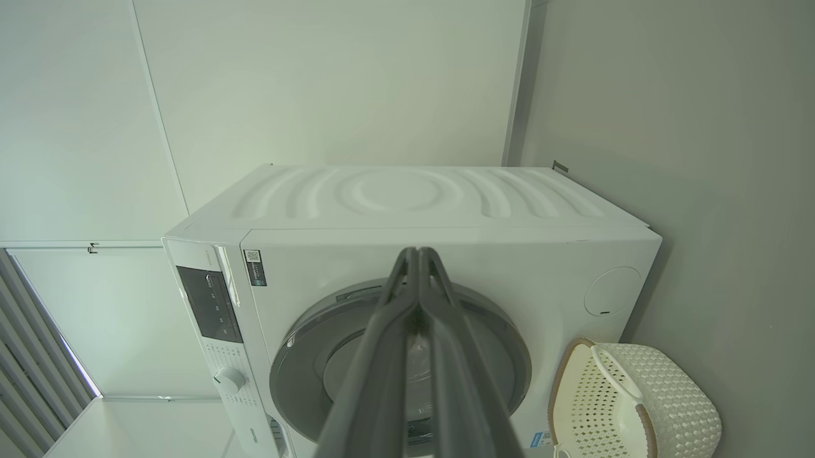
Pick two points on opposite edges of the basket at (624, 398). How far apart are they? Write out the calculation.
Physical span ~ 26.3 cm
Endpoints: (550, 398), (707, 398)
Span in the image = 707 - 550 = 157 px
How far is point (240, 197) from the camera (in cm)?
59.8
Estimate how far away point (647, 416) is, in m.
0.41
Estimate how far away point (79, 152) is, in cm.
103.2
